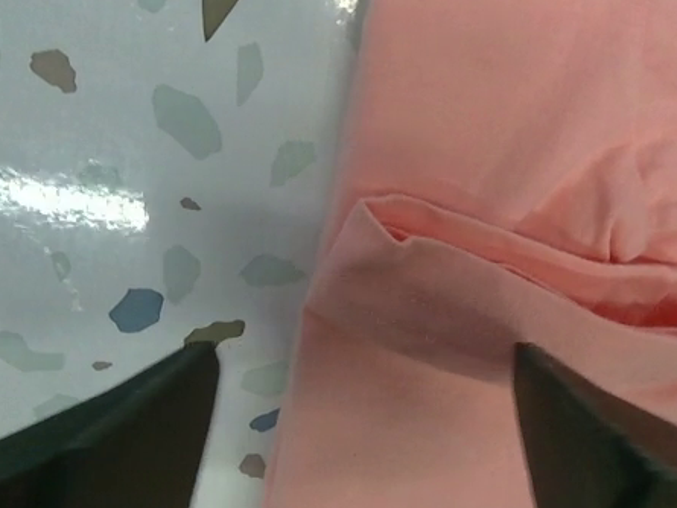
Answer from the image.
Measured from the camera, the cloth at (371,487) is eighteen centimetres away.
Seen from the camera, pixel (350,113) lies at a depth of sixteen centimetres.
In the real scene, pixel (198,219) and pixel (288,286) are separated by three centimetres, point to point.
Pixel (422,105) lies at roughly fifteen centimetres from the camera.
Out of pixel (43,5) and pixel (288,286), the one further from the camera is pixel (288,286).
